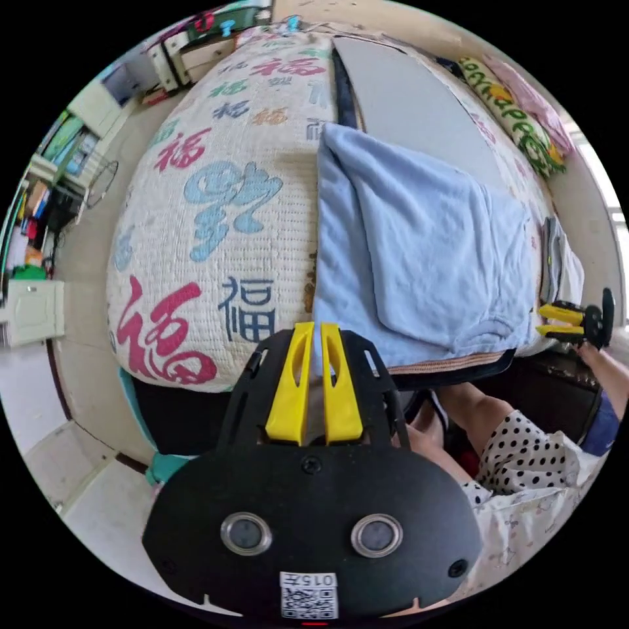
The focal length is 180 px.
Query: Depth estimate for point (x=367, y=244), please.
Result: 0.239 meters
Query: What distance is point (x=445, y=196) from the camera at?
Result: 0.245 meters
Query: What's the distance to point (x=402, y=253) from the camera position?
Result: 0.245 meters
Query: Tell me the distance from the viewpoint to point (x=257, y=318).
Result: 0.241 meters
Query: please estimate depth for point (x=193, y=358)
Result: 0.237 meters
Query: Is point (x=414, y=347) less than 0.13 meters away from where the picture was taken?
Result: Nope
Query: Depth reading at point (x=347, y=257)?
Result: 0.239 meters
